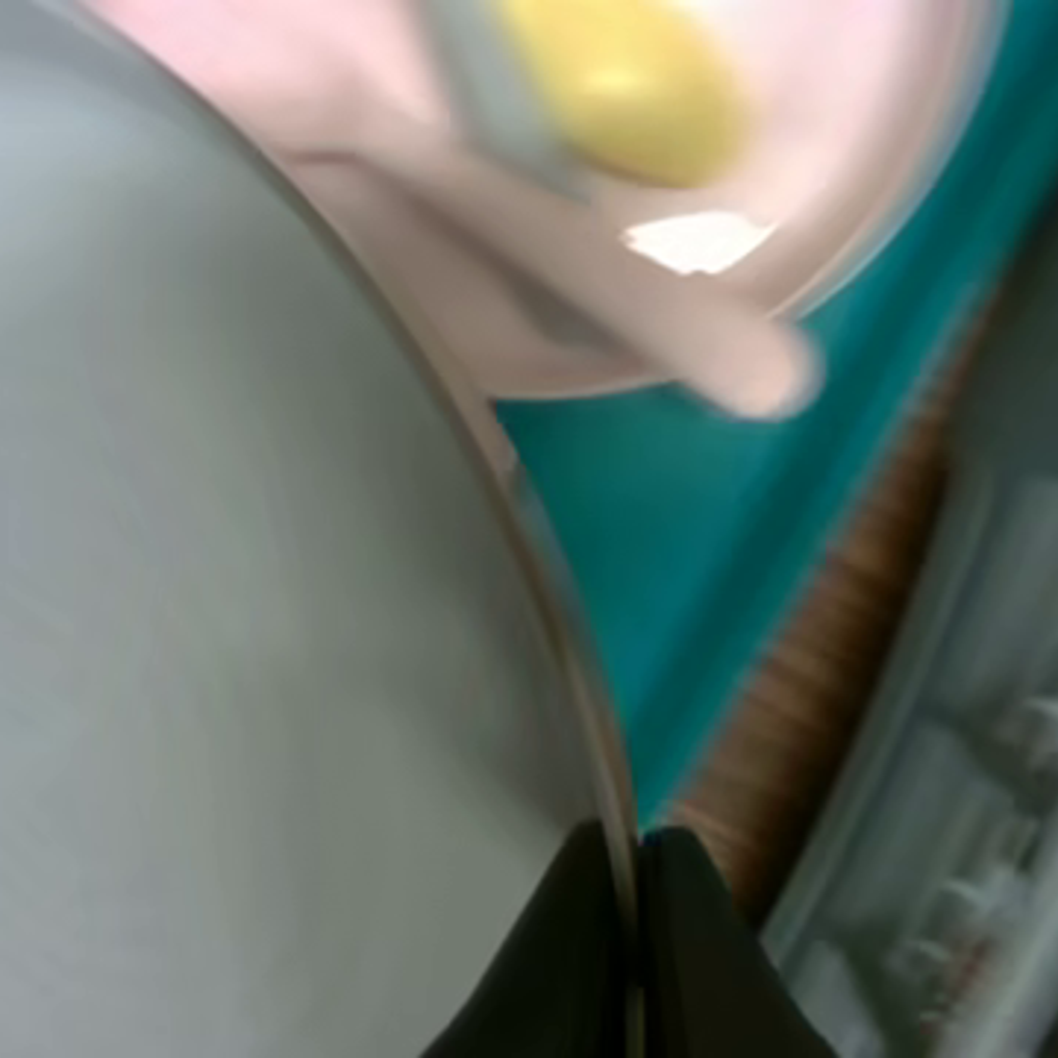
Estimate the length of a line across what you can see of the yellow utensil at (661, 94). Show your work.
Real size ≈ 4.2 cm
Edge pixels: (542, 94), (742, 94)
Size in the image = 742 − 542 = 200 px
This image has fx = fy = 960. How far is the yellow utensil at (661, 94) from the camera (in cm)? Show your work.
Distance from the camera = focal length × real size / size in the image = 960 × 4.2 / 200 = 20.2 cm
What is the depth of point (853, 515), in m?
0.219
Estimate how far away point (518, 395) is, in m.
0.202
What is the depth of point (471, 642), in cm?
11.8
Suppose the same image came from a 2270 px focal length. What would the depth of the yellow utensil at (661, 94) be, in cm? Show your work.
Distance from the camera = focal length × real size / size in the image = 2270 × 4.2 / 200 = 47.7 cm
